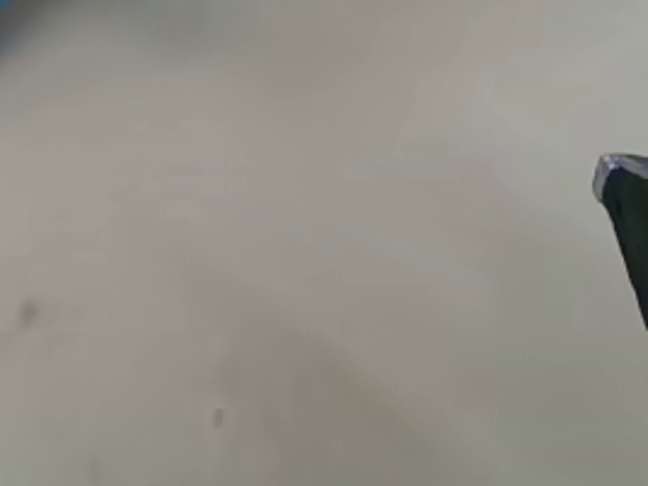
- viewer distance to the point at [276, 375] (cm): 16.5
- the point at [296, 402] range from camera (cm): 16.1
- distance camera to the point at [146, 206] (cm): 18.8
